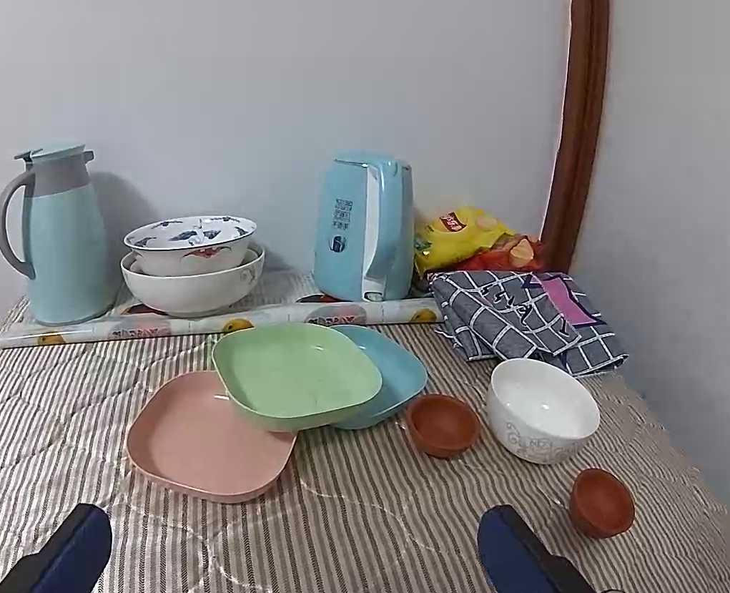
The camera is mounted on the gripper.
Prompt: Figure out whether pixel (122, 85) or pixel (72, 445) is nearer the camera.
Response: Pixel (72, 445)

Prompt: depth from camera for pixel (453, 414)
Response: 41.3 cm

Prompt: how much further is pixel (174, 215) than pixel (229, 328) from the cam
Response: 11.3 cm

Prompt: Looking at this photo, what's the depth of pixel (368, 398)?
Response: 36.9 cm

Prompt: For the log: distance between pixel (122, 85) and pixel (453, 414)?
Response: 62.0 cm

